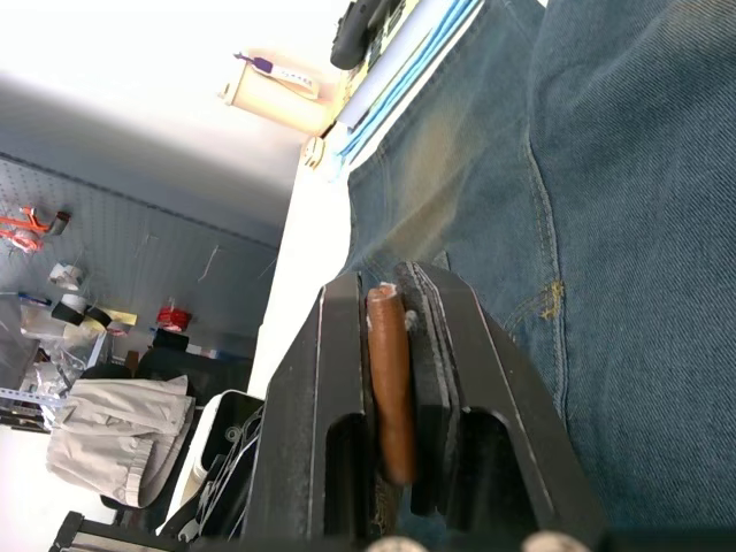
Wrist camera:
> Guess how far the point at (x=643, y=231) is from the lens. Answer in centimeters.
17.4cm.
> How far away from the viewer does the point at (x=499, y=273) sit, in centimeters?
25.2cm.
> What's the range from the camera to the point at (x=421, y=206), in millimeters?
360mm.
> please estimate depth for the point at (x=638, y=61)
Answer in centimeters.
17.9cm.
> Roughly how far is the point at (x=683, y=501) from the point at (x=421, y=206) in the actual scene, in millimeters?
263mm.
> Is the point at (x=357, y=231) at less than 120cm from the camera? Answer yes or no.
Yes.
